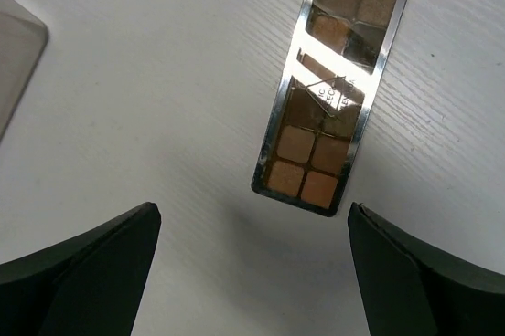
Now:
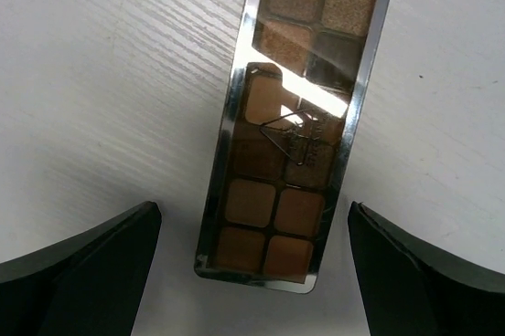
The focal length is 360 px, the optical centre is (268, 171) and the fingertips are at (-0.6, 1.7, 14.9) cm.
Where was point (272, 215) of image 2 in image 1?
[310, 155]
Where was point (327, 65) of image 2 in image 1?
[356, 46]
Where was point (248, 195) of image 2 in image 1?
[295, 139]
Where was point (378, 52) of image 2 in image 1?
[398, 35]
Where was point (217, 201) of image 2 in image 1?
[273, 140]
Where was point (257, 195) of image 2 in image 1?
[301, 139]
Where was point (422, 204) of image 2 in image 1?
[427, 159]
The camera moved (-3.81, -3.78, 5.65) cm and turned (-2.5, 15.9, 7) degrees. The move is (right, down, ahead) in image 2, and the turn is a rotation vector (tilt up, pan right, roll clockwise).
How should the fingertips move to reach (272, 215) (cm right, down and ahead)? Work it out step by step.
Same point in image 1: (310, 155)
Lens distortion: small
Corrected for the turn = (310, 155) rotated by (2.5, -15.9, -7) degrees = (206, 140)
Shift in y = 140 − 215 = -75 px
Pixels from centre = 140 − 171 = -31 px
Depth = (focal length × move down − pixels from centre × move ahead) / shift = (360 × (-3.78) − (-31) × 5.65) / (-75) = (-1360.8 − (-175.15)) / (-75) = -1185.65 / (-75) = 15.8 cm
Right of the camera = (x − centre x) × depth / focal length = (272 − 268) × 15.8 / 360 = 0.2 cm
Down from the camera = (y − centre y) × depth / focal length = (215 − 171) × 15.8 / 360 = 1.9 cm
From the fingertips = (right, down, depth) − fingertips = (0.2, 1.9, 15.8) − (-0.6, 1.7, 14.9) = (0.8, 0.2, 0.9) cm
If I closed now, would that point be between the fingertips? yes
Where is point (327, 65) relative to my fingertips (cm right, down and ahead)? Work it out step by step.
Same point in image 1: (356, 46)
Lens distortion: small
Corrected for the turn = (356, 46) rotated by (2.5, -15.9, -7) degrees = (239, 27)
Shift in x = 239 − 327 = -88 px
Pixels from centre = 239 − 268 = -29 px
Depth = (focal length × move right − pixels from centre × move ahead) / shift = (360 × (-3.81) − (-29) × 5.65) / (-88) = (-1371.6 − (-163.85)) / (-88) = -1207.75 / (-88) = 13.7 cm
Right of the camera = (x − centre x) × depth / focal length = (327 − 268) × 13.7 / 360 = 2.2 cm
Down from the camera = (y − centre y) × depth / focal length = (65 − 171) × 13.7 / 360 = -4.0 cm
From the fingertips = (right, down, depth) − fingertips = (2.2, -4.0, 13.7) − (-0.6, 1.7, 14.9) = (2.8, -5.7, -1.2) cm
If I closed now, would that point be between the fingertips? no
